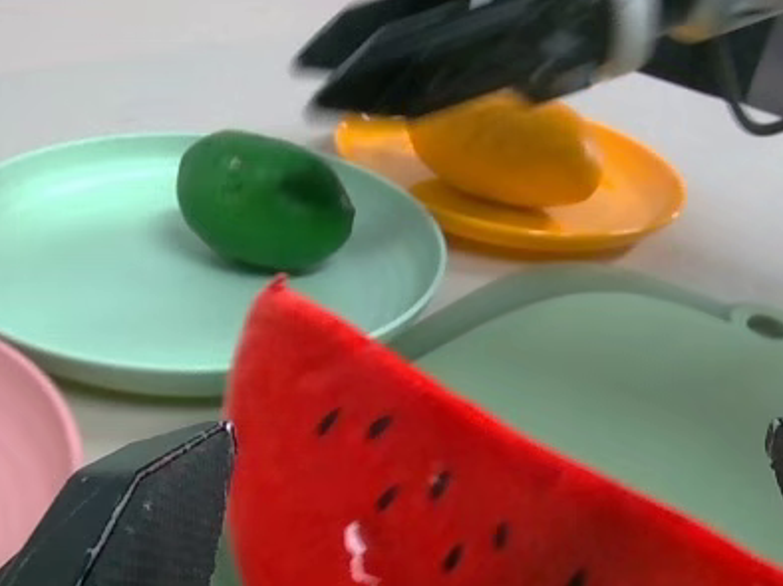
Query: If the green fruit located at (271,207) and the yellow fruit located at (501,147) were packed in a box in reverse order from how the photo shows them, which side would the green fruit located at (271,207) be on, left or right?
Result: right
Query: To make space for a caption beside the yellow fruit located at (501,147), away from the green fruit located at (271,207), should the image be padded on the right or left edge?
Result: right
